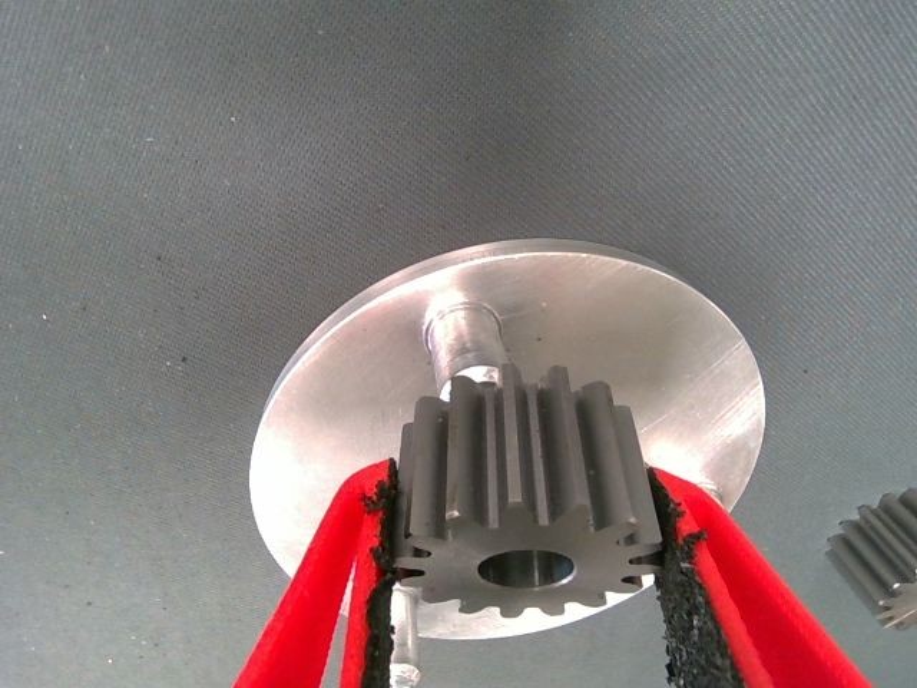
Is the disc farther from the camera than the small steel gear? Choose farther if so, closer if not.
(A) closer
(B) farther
(B)
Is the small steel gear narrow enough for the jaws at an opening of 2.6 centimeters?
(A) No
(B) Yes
(A)
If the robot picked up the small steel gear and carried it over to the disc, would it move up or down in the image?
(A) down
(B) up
(B)
